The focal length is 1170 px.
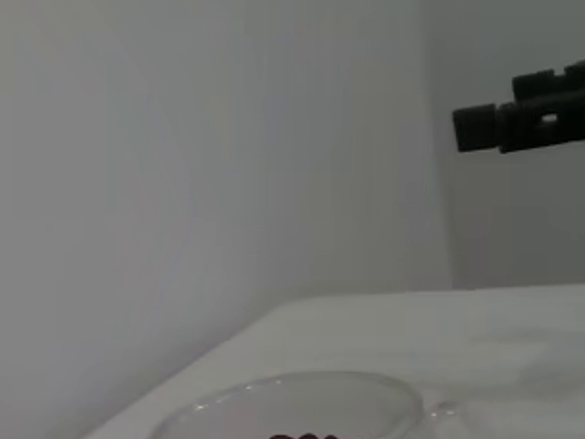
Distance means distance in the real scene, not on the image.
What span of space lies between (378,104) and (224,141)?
0.264 m

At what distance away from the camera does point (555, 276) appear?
1.164 meters

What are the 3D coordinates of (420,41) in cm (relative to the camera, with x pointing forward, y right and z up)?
(113.7, 12.0, 16.7)

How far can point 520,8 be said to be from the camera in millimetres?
1096

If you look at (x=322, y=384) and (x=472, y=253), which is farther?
(x=472, y=253)

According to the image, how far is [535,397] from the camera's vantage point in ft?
1.974

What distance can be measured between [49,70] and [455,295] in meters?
0.320

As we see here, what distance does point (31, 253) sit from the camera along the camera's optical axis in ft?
2.084

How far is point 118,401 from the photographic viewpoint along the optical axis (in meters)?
0.698

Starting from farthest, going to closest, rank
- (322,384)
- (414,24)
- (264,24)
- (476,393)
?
(414,24) → (264,24) → (476,393) → (322,384)

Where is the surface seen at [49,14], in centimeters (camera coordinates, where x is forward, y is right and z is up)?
(65.8, -13.6, 11.4)

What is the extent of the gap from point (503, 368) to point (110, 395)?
0.754 feet

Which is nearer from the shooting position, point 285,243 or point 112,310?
point 112,310

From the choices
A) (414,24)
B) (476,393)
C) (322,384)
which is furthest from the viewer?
(414,24)

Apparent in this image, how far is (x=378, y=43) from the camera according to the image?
1.052 meters

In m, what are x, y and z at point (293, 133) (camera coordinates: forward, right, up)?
(0.910, 0.000, 0.066)

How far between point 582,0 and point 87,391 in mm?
620

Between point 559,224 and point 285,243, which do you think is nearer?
point 285,243

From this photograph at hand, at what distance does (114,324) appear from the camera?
2.299ft

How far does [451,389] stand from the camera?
2.092 feet

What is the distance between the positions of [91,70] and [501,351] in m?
0.289

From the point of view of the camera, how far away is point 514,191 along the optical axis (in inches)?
45.64

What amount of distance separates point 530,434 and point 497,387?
0.229 ft
